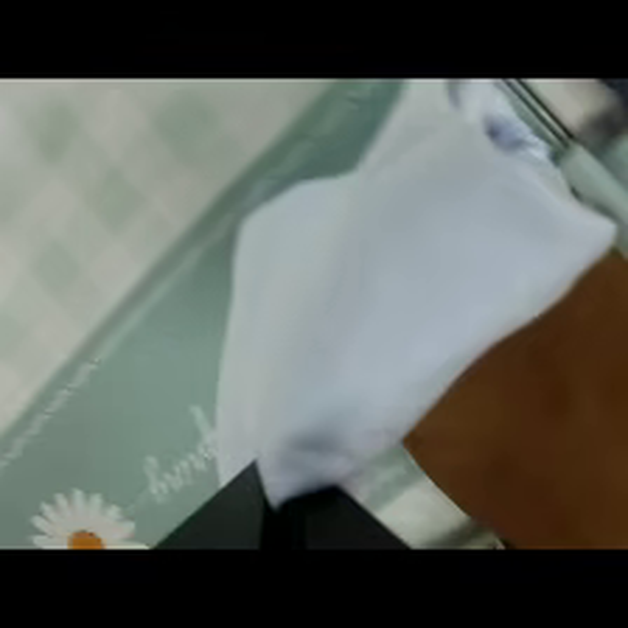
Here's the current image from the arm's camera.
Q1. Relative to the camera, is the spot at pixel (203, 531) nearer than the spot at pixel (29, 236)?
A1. Yep.

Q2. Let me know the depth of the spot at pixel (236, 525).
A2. Depth: 5.6 inches.

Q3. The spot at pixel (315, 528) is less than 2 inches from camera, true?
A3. Nope.

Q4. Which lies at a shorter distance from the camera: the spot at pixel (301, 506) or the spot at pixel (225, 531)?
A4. That's the spot at pixel (225, 531).

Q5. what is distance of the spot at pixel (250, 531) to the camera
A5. Roughly 5.6 inches from the viewpoint.

